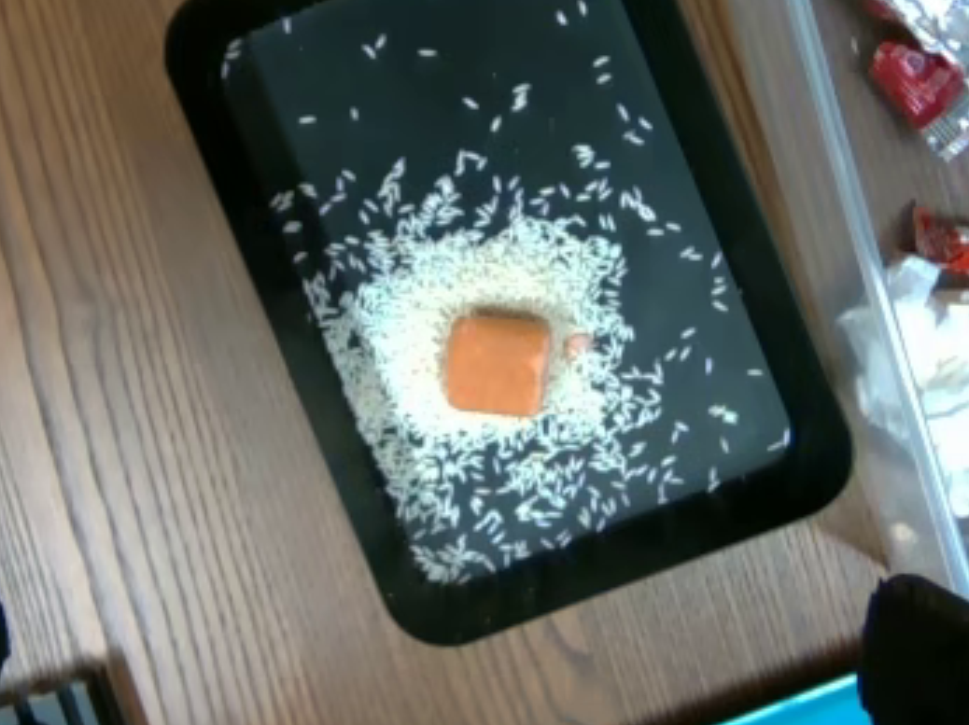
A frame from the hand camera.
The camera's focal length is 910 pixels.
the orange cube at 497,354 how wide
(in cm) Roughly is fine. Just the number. 4
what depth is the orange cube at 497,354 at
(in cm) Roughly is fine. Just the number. 36
